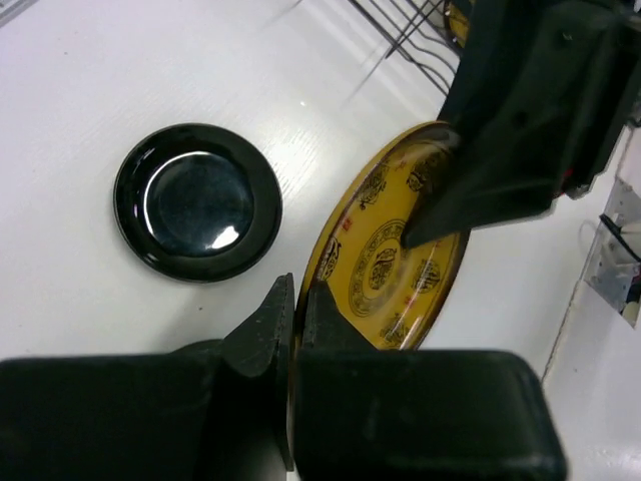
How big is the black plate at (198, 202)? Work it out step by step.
True span: about 14.9 cm
Opposite edges: (114, 202), (280, 202)
Span in pixels = 280 - 114 = 166 px
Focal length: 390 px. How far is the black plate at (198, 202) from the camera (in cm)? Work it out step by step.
Distance = focal length * true span / span in pixels = 390 * 14.9 / 166 = 35.0 cm
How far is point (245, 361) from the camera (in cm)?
7.5
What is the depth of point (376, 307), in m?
0.216
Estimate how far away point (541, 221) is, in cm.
55.5
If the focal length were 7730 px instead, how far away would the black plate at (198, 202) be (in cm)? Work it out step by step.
Distance = focal length * true span / span in pixels = 7730 * 14.9 / 166 = 693.8 cm
